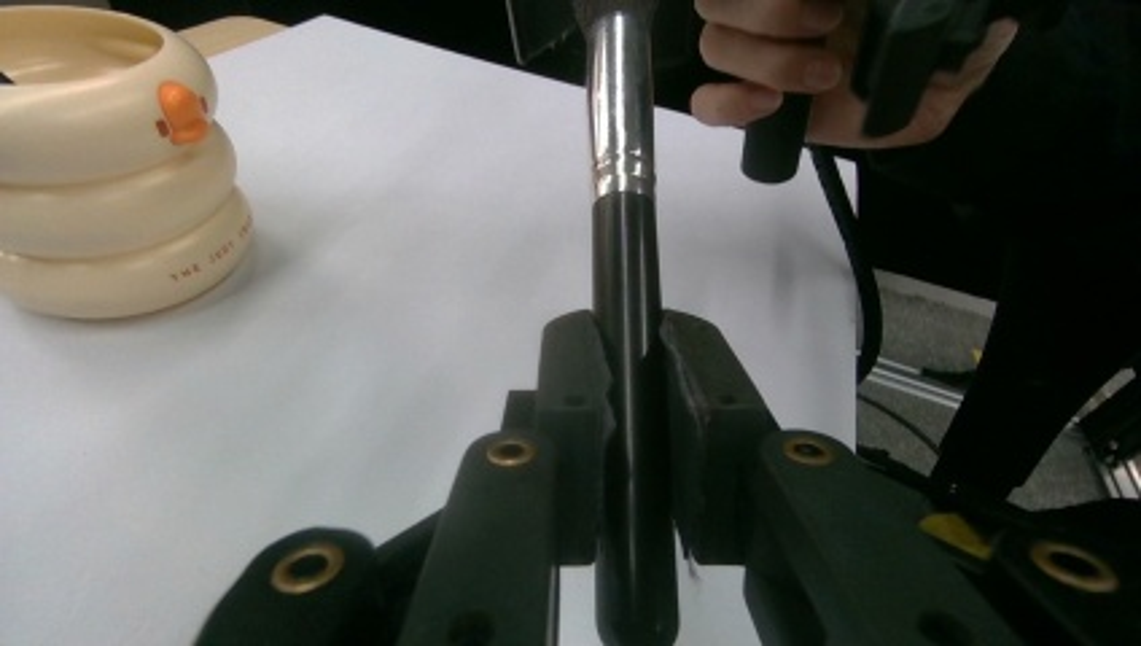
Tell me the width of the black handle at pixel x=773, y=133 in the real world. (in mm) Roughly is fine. about 25 mm
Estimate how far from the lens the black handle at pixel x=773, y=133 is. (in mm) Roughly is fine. about 239 mm
